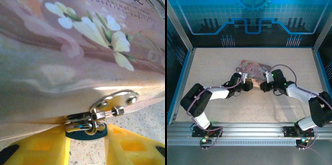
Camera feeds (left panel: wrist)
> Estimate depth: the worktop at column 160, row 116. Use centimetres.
approx. 24.6 cm
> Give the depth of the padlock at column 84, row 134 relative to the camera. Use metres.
approx. 0.079 m
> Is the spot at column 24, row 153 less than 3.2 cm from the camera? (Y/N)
N
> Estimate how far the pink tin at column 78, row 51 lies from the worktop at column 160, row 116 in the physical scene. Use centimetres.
approx. 25.3 cm
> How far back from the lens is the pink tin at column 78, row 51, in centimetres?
approx. 5.6 cm
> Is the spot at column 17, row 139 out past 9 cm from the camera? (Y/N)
Y
